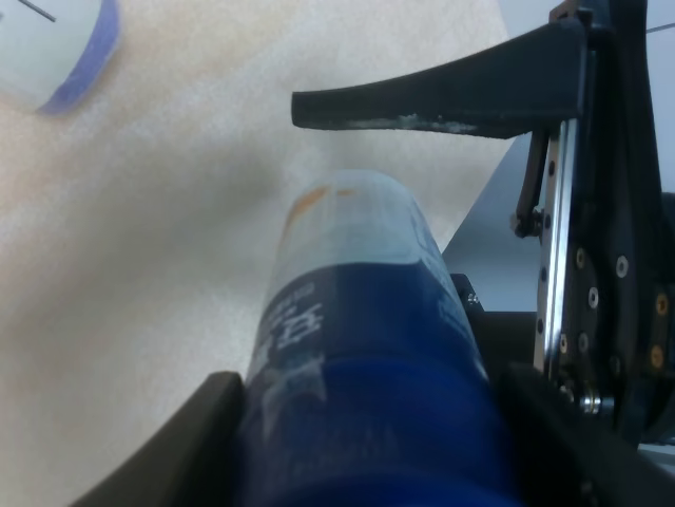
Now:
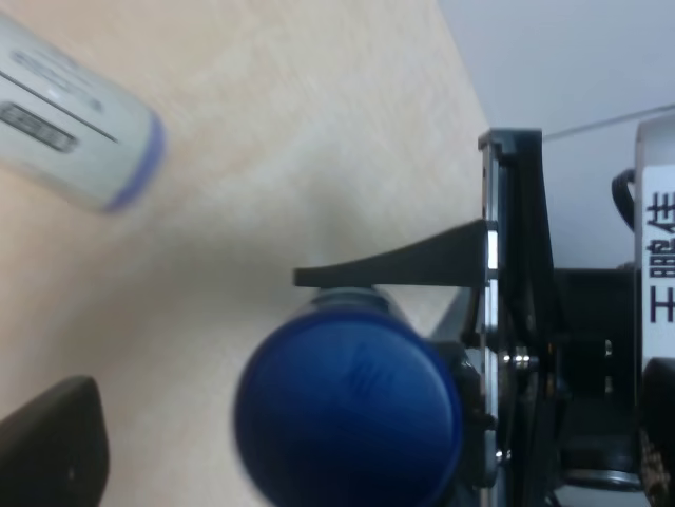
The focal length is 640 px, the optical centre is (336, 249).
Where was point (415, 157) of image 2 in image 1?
[425, 64]
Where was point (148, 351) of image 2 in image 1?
[107, 285]
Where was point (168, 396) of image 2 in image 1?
[133, 337]
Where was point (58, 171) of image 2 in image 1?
out of view
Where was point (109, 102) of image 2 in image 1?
out of view
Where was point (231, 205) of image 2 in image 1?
[208, 112]
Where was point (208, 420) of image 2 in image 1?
[181, 364]
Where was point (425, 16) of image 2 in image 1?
out of view
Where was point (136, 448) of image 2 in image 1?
[95, 397]
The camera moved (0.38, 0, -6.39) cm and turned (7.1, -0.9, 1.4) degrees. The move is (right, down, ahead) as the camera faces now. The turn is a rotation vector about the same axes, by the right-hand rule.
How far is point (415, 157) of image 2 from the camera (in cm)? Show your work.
Same point in image 1: (425, 64)
Lens distortion: small
With the camera's turn undone = (425, 64) rotated by (-7.1, 0.9, -1.4) degrees = (429, 145)
Disparity in x = 429 - 415 = 14 px
Pixels from centre = 429 - 336 = 93 px
Depth = (focal length · move right - pixels from centre · move ahead) / disparity = (640 · 0.38 - 93 · (-6.39)) / 14 = (243.2 - (-594.27)) / 14 = 837.47 / 14 = 59.8 cm
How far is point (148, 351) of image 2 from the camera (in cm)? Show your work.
Same point in image 1: (107, 285)
Lens distortion: small
With the camera's turn undone = (107, 285) rotated by (-7.1, 0.9, -1.4) degrees = (117, 371)
Disparity in x = 117 - 148 = -31 px
Pixels from centre = 117 - 336 = -219 px
Depth = (focal length · move right - pixels from centre · move ahead) / disparity = (640 · 0.38 - (-219) · (-6.39)) / (-31) = (243.2 - 1399.41) / (-31) = -1156.21 / (-31) = 37.3 cm
